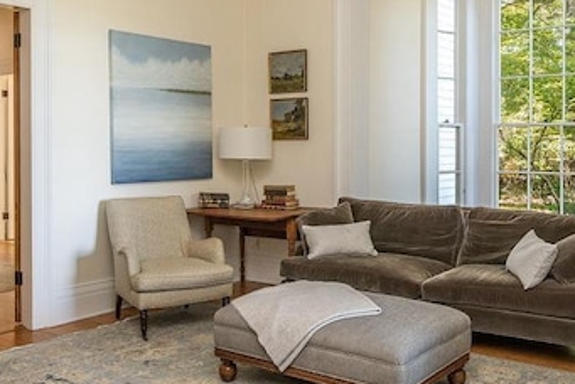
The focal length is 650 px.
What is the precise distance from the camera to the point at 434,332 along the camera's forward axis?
3.15 metres

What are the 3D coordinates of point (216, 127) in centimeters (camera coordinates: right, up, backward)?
(-64, 59, -595)

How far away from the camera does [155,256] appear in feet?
16.4

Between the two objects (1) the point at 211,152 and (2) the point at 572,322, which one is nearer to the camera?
(2) the point at 572,322

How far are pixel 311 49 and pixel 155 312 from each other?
8.55 ft

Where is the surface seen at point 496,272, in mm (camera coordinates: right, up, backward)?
(1344, -512, -4197)

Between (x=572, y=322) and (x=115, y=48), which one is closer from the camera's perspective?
(x=572, y=322)

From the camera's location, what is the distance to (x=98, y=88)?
16.3 ft

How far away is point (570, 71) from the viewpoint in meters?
6.48

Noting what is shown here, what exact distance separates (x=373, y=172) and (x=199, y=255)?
2.05m

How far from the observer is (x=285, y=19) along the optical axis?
5.96m

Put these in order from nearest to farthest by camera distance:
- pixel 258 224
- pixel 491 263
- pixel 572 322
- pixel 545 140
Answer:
pixel 572 322 → pixel 491 263 → pixel 258 224 → pixel 545 140

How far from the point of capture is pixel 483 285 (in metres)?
4.02

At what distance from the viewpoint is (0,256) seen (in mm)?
7592

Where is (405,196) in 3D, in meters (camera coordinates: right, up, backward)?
(1.19, -0.04, -6.54)

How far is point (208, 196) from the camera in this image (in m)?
5.69

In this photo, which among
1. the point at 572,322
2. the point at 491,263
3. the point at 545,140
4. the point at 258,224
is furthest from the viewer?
the point at 545,140

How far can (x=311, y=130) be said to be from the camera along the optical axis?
5.88m

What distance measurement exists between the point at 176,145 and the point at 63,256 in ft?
4.37

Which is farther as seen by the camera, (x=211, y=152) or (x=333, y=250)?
(x=211, y=152)

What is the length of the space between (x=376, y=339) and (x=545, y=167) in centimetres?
442

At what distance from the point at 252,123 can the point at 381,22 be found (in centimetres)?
159

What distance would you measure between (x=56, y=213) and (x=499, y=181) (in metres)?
4.55
